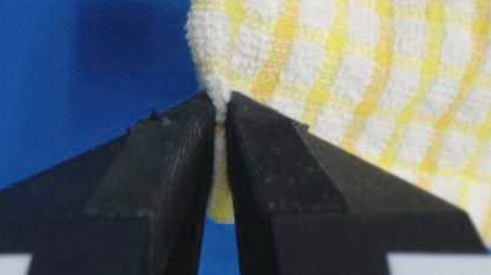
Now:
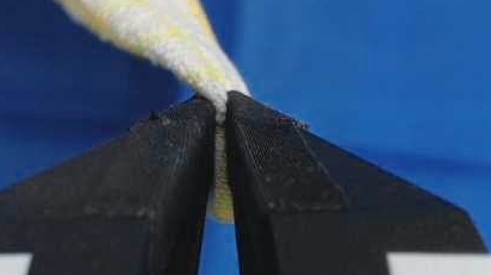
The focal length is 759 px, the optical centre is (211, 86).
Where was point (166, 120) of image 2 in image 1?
on the gripper
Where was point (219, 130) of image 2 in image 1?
moved
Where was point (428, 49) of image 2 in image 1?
out of view
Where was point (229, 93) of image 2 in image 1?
moved
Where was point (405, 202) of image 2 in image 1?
on the gripper
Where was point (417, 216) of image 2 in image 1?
on the gripper
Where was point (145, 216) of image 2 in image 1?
on the gripper
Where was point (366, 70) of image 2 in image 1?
out of view
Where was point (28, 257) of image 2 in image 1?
on the gripper
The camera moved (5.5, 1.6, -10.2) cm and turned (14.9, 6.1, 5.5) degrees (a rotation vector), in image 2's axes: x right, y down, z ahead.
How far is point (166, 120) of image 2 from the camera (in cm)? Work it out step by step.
In image 1: it moves with the camera, so can't triangulate
Estimated depth ≈ 13.9 cm
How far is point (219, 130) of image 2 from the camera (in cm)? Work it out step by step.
In image 1: it moved, so can't triangulate
Estimated depth ≈ 15.5 cm
